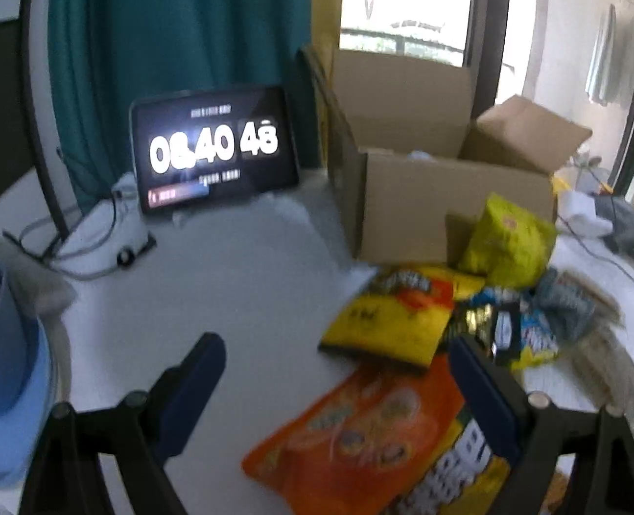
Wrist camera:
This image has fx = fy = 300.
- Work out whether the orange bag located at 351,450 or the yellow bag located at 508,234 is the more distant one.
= yellow bag
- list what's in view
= A screen showing a clock, a cardboard box, several snack bags, a teal curtain, some cables, a blue object at the left edge and two dark gripper fingers.
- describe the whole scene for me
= A pale work surface holds a pile of colourful snack packets in front of a cardboard box, with a screen showing large white digits to the left. A teal curtain hangs behind the screen, and there's a bright window at the back. Two dark gripper fingers reach in from the bottom of the frame.
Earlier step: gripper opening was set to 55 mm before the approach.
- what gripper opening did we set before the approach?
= The gripper opening was set to 55 mm.
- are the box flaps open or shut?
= Open
